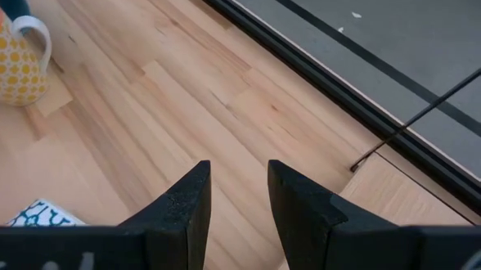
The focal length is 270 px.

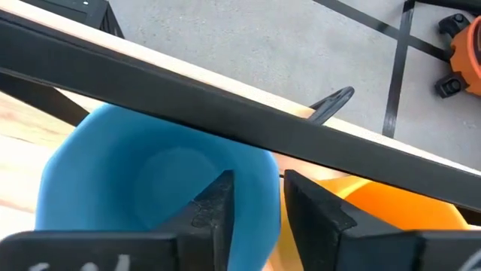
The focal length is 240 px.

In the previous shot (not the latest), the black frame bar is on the right.
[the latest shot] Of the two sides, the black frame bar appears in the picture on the left.
